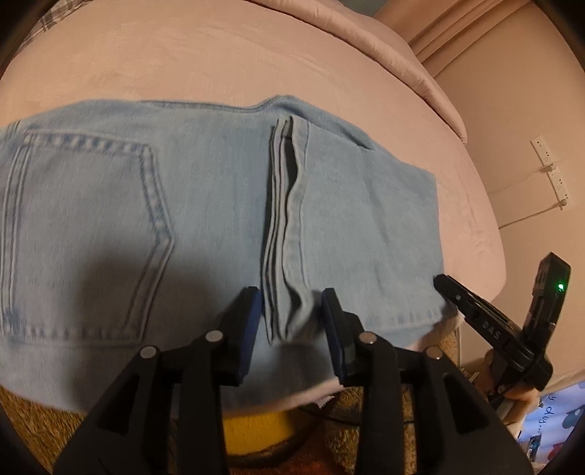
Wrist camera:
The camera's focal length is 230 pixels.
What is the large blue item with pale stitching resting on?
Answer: A pale pink surface
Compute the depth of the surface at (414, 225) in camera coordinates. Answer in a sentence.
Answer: The picture puts the surface at (414, 225) at a depth of 20.0cm.
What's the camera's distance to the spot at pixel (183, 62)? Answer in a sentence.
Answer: The camera sees the spot at pixel (183, 62) at a depth of 14.4cm.
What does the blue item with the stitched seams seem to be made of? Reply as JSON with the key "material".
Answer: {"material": "fabric"}
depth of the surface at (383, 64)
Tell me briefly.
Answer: Measured from the camera, the surface at (383, 64) is 49.5cm away.
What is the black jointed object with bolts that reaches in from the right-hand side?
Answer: It is part of a robotic gripper.
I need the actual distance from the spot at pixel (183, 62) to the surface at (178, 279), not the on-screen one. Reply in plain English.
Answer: Straight-line distance, the spot at pixel (183, 62) to the surface at (178, 279): 20.0cm.
